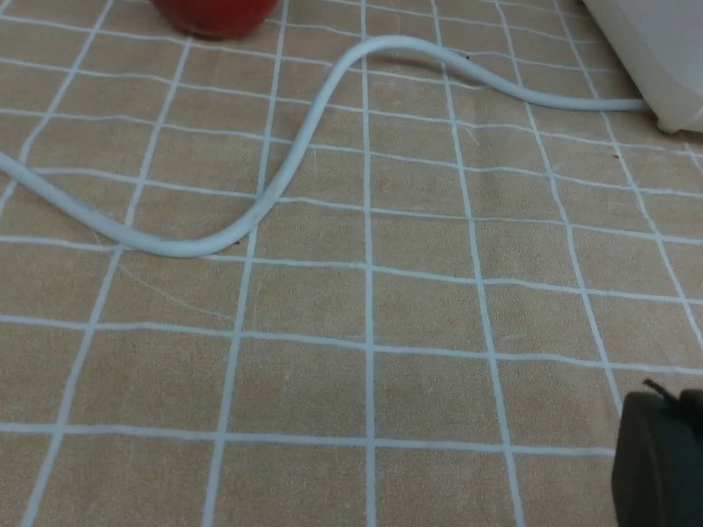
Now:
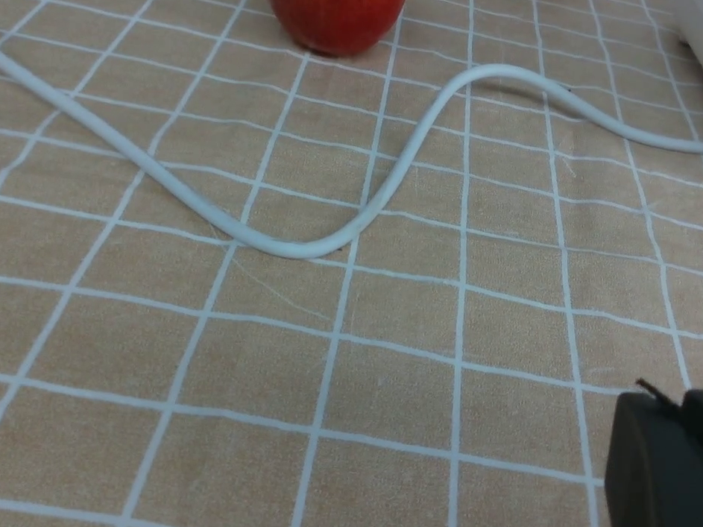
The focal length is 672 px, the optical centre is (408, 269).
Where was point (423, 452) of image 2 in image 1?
[336, 443]
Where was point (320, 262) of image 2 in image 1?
[216, 258]
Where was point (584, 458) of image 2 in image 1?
[502, 427]
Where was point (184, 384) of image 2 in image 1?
[74, 403]
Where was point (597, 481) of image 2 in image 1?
[516, 449]
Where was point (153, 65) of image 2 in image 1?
[19, 65]
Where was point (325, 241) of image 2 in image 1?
[220, 236]
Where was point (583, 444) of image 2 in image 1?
[499, 413]
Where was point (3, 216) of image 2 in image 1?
out of view
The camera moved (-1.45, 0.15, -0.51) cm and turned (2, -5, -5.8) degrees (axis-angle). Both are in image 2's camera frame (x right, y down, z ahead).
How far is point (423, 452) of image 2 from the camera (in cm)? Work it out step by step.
Match in image 1: (336, 443)
Lens distortion: small
With the camera's turn undone = (336, 443) rotated by (-2, 5, 5.8) degrees = (376, 462)
Shift in x = 376 − 423 = -47 px
Pixels from centre = 376 − 408 = -32 px
Depth = (focal length × move right − pixels from centre × move ahead) ÷ shift = (672 × (-1.45) − (-32) × (-0.51)) ÷ (-47) = (-974.4 − 16.32) ÷ (-47) = -990.72 ÷ (-47) = 21.1 cm
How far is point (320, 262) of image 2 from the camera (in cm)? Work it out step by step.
Match in image 1: (216, 258)
Lens distortion: small
With the camera's turn undone = (216, 258) rotated by (-2, 5, 5.8) degrees = (279, 265)
Shift in x = 279 − 320 = -41 px
Pixels from centre = 279 − 408 = -129 px
Depth = (focal length × move right − pixels from centre × move ahead) ÷ shift = (672 × (-1.45) − (-129) × (-0.51)) ÷ (-41) = (-974.4 − 65.79) ÷ (-41) = -1040.19 ÷ (-41) = 25.4 cm
